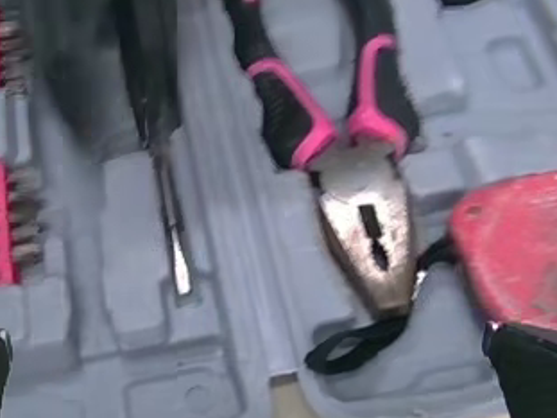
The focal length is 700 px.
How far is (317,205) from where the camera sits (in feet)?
0.716

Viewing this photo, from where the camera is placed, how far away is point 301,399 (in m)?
0.198

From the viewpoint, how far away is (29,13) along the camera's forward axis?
0.820 feet

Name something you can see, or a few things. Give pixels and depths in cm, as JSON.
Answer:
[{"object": "screwdriver", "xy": [174, 232], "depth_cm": 21.1}]

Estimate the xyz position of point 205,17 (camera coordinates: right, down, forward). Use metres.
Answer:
(-0.026, -0.067, 0.257)

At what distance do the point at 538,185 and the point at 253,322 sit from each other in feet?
0.300

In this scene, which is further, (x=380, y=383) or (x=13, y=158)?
(x=13, y=158)

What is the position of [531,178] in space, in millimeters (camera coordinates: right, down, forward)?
(72, -8, 218)

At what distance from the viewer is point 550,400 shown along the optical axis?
0.089m

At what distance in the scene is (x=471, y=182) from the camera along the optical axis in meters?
0.223

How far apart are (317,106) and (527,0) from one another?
0.296 feet

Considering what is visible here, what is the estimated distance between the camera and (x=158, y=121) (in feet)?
0.750

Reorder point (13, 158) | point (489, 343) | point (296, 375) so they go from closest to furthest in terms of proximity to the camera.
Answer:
point (489, 343), point (296, 375), point (13, 158)

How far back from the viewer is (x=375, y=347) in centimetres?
19.6

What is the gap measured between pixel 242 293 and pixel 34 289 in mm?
61

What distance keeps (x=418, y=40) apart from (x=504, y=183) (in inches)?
2.56

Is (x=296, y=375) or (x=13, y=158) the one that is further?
(x=13, y=158)

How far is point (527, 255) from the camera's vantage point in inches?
7.95
